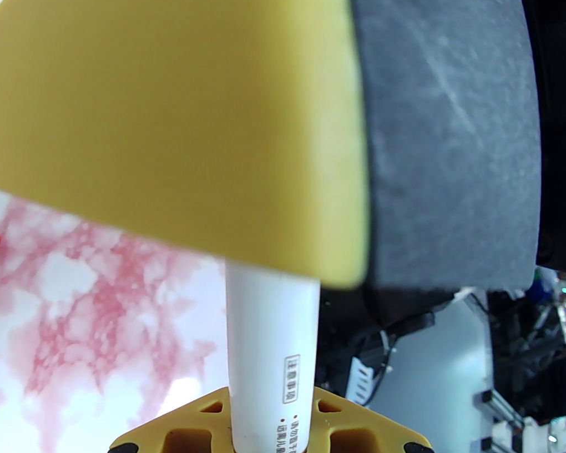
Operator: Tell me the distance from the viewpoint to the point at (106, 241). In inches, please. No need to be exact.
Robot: 11
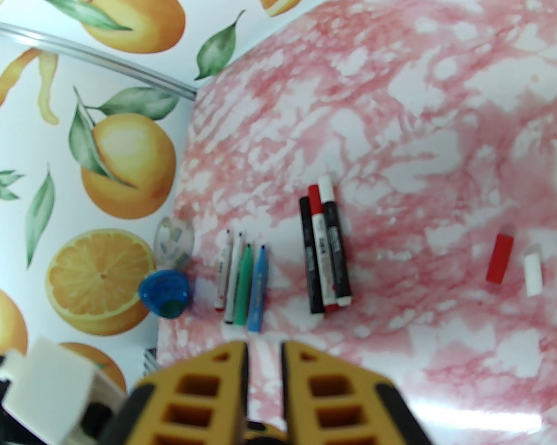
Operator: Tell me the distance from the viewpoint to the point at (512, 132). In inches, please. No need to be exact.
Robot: 8
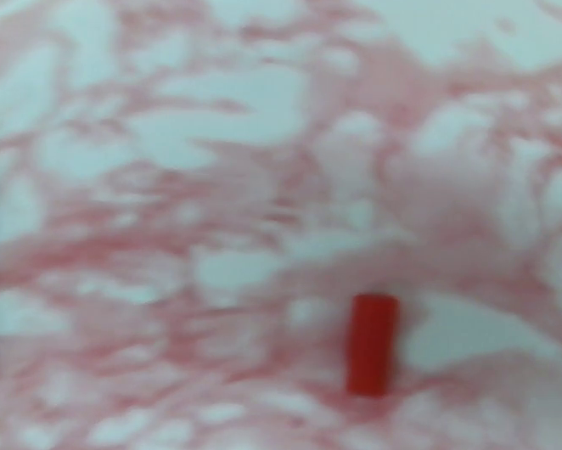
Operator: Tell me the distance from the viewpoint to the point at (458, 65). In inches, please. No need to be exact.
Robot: 10
